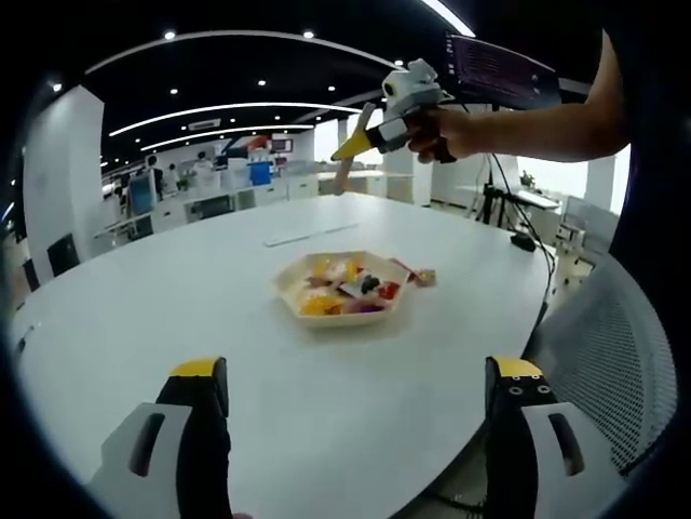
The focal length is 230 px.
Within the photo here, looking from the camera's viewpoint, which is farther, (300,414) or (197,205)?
(197,205)

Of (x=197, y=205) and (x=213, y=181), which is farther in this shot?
(x=197, y=205)

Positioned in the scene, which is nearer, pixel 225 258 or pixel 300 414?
pixel 300 414

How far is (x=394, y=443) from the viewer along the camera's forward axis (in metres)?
0.153

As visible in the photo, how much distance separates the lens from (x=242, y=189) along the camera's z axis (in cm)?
213.8

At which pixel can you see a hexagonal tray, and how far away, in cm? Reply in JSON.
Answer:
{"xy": [289, 290], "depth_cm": 37.1}

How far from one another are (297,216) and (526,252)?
824mm

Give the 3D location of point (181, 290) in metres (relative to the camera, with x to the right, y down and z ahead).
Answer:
(-0.359, 0.057, 0.372)

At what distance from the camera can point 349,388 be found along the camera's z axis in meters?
0.214

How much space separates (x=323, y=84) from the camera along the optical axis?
370.4 cm

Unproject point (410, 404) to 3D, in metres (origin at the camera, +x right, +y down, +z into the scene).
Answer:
(0.056, 0.142, 0.192)

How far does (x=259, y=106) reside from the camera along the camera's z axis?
4458 millimetres

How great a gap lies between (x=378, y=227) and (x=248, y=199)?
2209 millimetres

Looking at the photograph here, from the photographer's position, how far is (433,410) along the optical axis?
7.21 inches

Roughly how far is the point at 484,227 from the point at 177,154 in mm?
7630

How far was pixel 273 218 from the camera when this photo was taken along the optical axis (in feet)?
2.764

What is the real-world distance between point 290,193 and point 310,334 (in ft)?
8.059

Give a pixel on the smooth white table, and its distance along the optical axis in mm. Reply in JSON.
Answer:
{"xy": [161, 314], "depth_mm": 295}

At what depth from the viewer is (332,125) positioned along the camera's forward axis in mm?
5295
